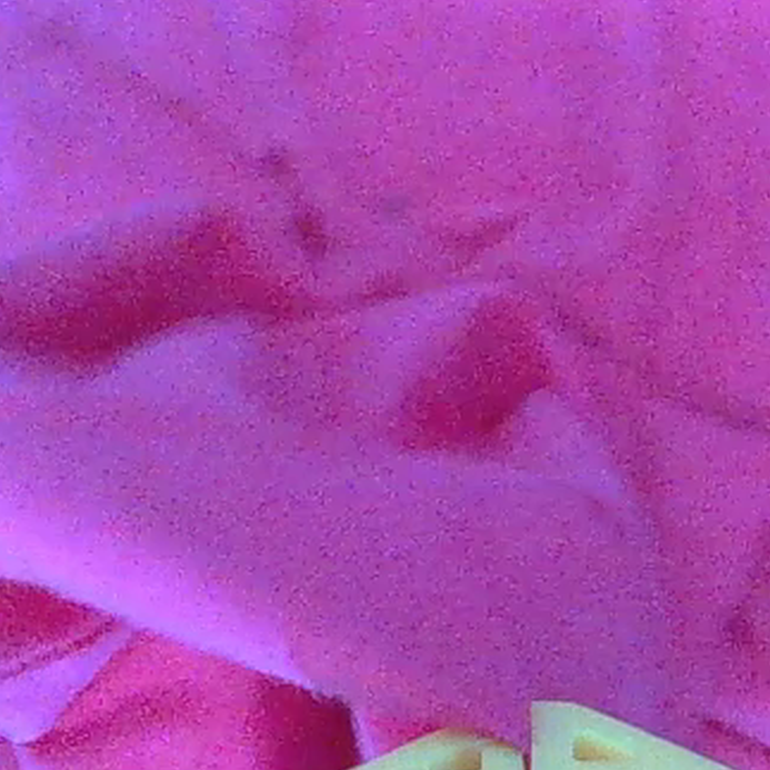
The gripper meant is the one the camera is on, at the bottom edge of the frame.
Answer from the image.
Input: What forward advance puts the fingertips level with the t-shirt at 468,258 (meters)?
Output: That'd be 0.162 m.
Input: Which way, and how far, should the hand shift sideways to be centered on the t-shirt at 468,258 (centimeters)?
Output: It's 1.3 cm left.
